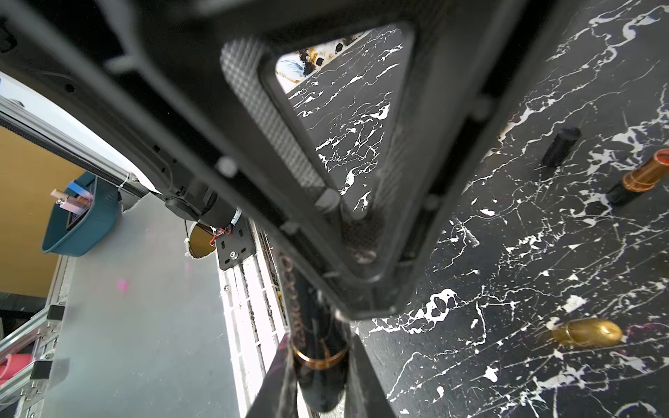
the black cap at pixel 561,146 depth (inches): 10.5
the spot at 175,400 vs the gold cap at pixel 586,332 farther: spot at 175,400
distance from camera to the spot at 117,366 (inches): 16.2
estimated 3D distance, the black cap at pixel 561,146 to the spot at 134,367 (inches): 26.9
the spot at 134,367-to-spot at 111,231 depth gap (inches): 8.4
